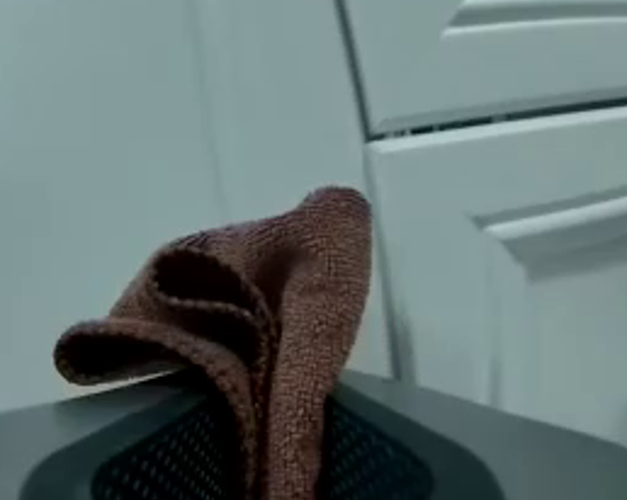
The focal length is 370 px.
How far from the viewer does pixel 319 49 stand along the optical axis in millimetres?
110

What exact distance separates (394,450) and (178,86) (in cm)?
12.5

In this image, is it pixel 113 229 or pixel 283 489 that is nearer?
pixel 283 489

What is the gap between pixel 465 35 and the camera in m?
0.107

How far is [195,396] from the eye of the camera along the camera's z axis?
82 millimetres

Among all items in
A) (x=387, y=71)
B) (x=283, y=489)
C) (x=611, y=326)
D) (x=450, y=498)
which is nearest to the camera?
(x=450, y=498)

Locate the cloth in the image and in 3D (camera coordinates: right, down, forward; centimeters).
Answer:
(251, 304), at (-1.5, 1.4, 9.1)

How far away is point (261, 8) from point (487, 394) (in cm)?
16.6

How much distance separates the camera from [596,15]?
0.104 m

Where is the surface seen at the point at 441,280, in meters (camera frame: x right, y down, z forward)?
(0.044, 0.011, 0.126)

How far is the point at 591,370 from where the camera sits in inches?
5.35

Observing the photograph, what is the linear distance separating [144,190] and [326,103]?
72mm

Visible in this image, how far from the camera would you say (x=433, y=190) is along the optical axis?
0.390ft

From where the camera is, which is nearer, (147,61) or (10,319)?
(147,61)

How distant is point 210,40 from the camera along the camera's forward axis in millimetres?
111

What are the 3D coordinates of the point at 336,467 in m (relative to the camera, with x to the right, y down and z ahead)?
(0.006, 0.056, 0.089)

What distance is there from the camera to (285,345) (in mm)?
88

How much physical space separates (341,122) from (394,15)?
0.041m
